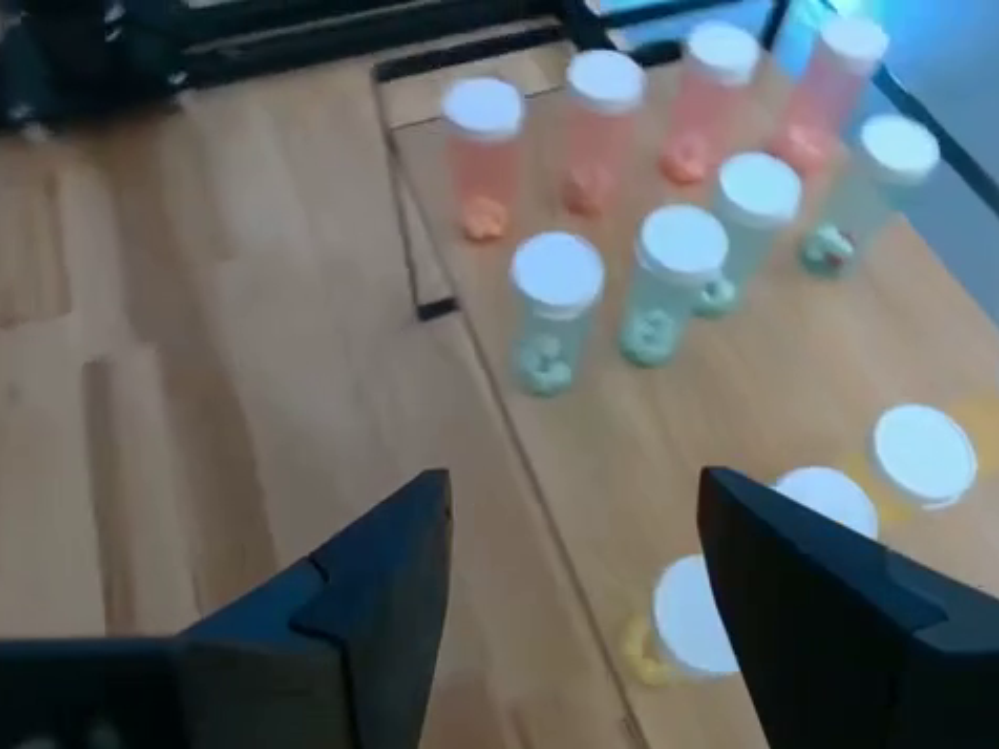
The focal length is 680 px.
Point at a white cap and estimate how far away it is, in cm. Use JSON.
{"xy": [557, 261], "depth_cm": 19.9}
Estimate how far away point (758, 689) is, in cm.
8.6
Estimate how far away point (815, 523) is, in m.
0.082
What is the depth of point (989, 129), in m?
1.767
